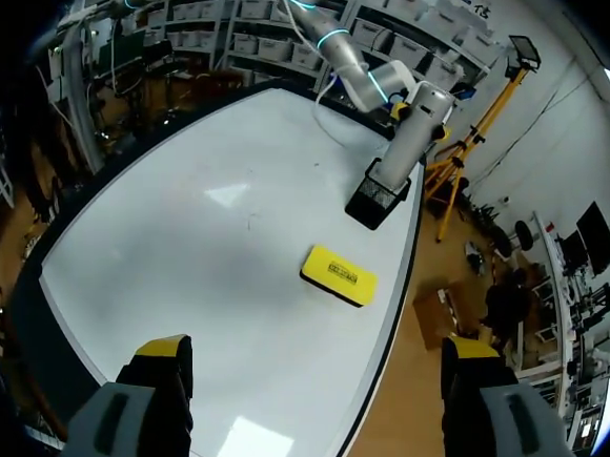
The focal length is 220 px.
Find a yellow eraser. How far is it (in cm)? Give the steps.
Position in the image: (328, 271)
Endpoints: (307, 259), (373, 295)
Size in pixels = √((373 - 307)² + (295 - 259)²) = 75 px
Actual size ≈ 11.0 cm
Depth = focal length × actual size / size in pixels = 220 × 11.0 / 75 = 32.3 cm
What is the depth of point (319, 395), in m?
0.239
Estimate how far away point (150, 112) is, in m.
1.502
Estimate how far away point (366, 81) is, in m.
0.398
